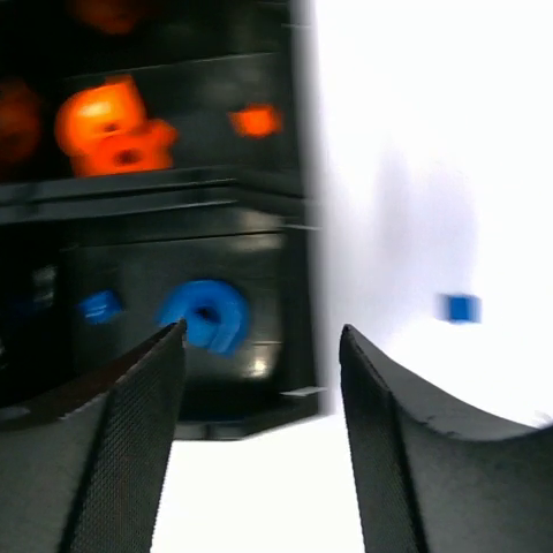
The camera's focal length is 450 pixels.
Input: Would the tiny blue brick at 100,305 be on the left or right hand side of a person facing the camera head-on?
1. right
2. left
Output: 1. right
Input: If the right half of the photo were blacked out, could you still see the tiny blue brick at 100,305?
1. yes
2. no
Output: 1. yes
